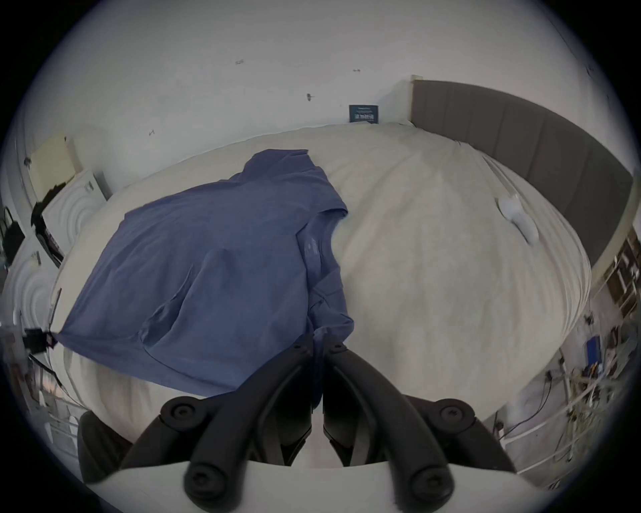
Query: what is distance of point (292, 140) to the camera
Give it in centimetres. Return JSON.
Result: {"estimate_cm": 63.8}
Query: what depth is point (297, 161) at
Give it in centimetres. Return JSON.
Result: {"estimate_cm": 38.5}
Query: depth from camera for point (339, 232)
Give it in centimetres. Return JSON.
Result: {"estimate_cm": 25.6}
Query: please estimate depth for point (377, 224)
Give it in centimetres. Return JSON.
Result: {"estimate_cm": 26.1}
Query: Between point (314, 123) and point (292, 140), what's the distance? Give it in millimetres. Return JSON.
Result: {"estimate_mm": 406}
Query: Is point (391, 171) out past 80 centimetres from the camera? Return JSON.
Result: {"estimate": false}
